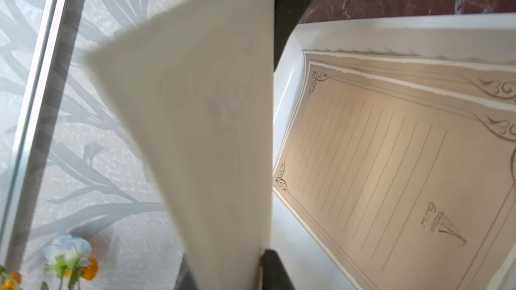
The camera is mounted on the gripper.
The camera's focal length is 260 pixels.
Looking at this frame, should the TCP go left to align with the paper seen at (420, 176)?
no

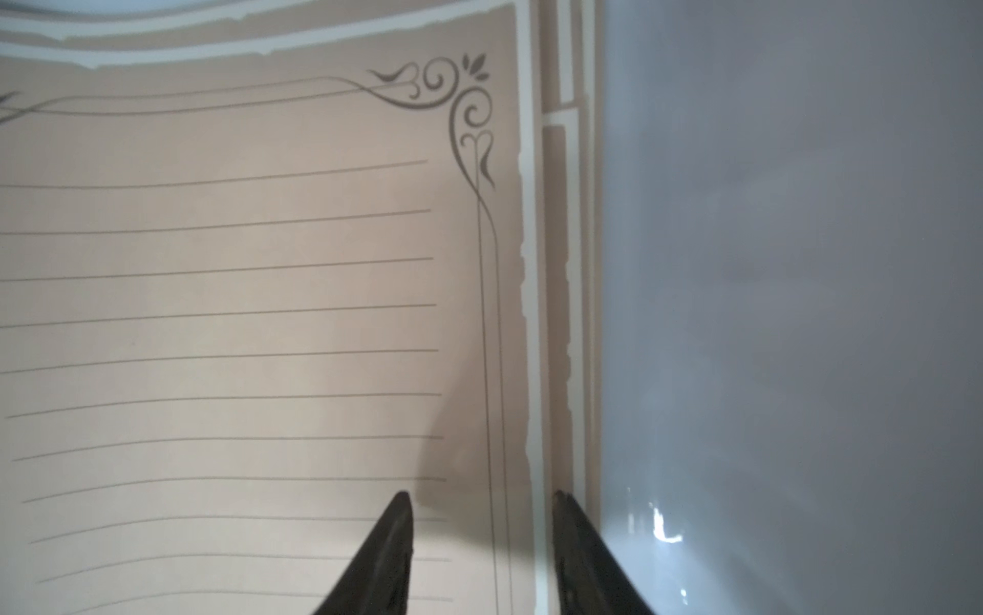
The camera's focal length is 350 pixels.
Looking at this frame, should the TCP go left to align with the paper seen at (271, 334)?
yes

